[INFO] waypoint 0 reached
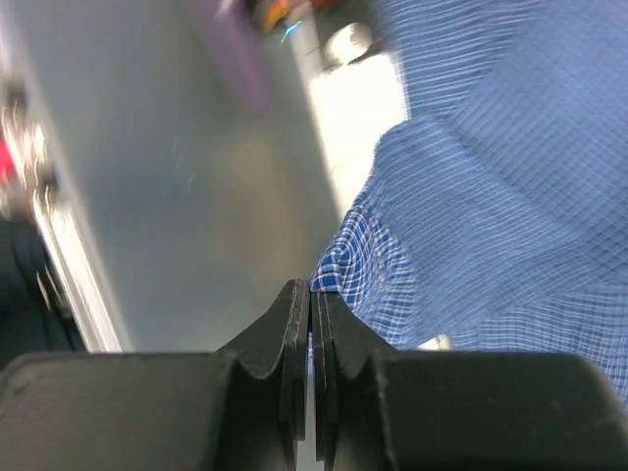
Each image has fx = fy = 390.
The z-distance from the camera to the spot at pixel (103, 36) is 46.6cm.
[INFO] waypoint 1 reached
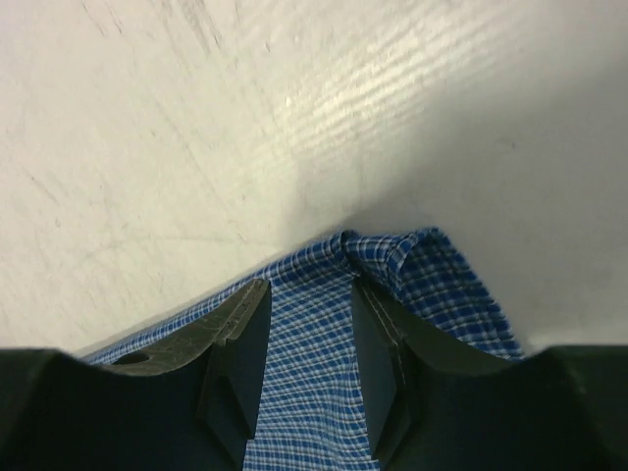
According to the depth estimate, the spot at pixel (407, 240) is 11.9cm from the camera.
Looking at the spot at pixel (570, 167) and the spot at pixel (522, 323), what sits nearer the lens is the spot at pixel (570, 167).
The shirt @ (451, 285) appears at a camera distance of 12.6cm.
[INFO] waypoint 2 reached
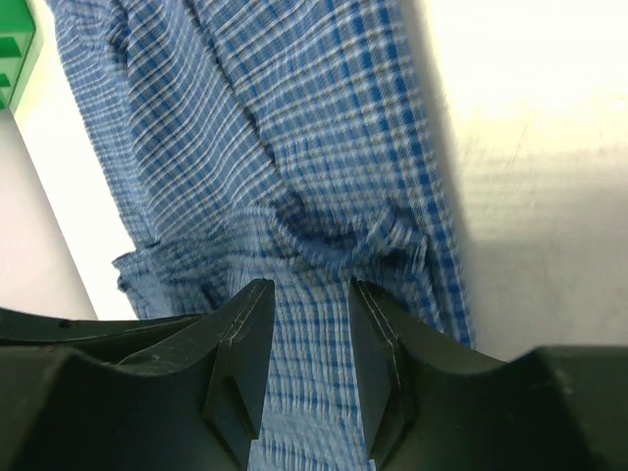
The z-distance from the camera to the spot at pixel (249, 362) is 9.7cm.
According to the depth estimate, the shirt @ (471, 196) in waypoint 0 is 31.3cm from the camera.
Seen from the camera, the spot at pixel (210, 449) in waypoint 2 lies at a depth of 6.8cm.
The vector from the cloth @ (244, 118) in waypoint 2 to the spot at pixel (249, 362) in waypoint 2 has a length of 9.4cm.
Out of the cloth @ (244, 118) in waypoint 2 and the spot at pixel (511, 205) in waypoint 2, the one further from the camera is the cloth @ (244, 118) in waypoint 2.
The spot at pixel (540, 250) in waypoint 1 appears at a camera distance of 11.0cm.
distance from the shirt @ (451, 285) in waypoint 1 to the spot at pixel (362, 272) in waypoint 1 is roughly 3.0cm
